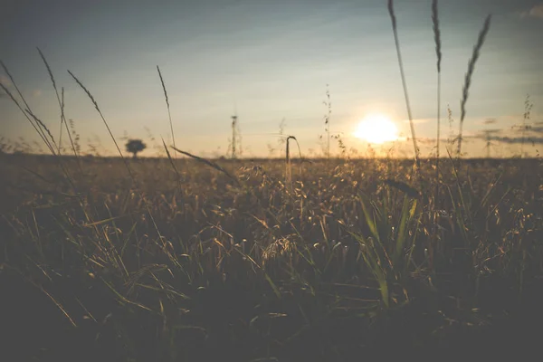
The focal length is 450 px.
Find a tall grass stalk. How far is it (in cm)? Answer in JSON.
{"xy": [128, 166], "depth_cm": 141.0}
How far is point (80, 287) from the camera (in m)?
1.263
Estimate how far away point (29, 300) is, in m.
1.227
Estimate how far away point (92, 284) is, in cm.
126.9
